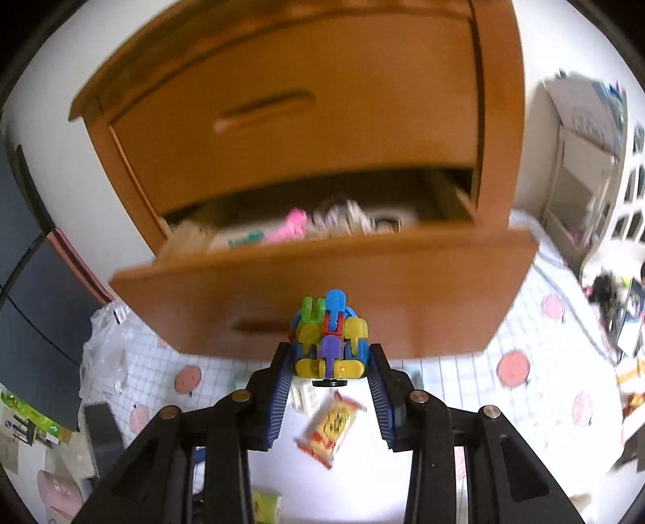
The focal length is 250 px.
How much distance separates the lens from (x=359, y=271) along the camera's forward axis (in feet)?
0.467

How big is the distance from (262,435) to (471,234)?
0.133 metres

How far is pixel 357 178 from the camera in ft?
1.298

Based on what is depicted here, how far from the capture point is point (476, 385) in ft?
1.012

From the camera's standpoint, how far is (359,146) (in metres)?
0.187

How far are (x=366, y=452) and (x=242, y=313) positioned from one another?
0.855 ft

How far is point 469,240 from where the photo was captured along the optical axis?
0.383 feet

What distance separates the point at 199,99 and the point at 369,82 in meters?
0.147

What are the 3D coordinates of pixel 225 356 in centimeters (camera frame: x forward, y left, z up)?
(27.5, 12.2, -8.8)

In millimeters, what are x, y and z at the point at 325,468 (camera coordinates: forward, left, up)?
(277, 1, -257)

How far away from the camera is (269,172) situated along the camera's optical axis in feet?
0.702

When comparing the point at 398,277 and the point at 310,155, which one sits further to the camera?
the point at 310,155

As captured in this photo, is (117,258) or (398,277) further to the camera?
(117,258)

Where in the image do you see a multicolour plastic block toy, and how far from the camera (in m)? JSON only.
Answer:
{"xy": [329, 334], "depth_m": 0.103}

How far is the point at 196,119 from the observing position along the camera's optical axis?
16.9cm

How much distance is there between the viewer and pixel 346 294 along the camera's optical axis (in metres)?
0.159

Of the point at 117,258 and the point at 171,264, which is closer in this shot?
the point at 171,264

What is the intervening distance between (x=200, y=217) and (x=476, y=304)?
366 mm
